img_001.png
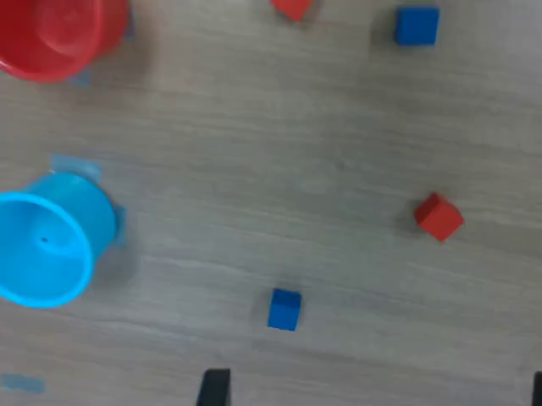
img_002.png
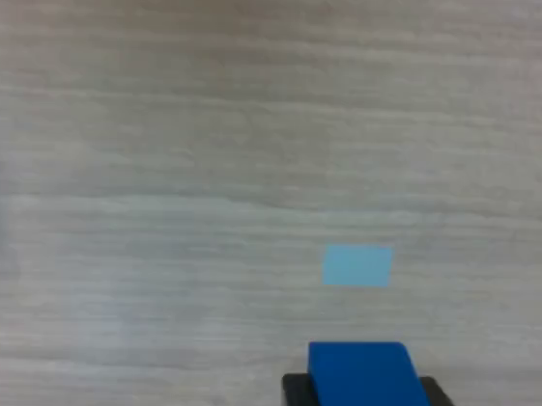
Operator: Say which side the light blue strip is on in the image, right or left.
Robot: right
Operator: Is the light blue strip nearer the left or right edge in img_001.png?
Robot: left
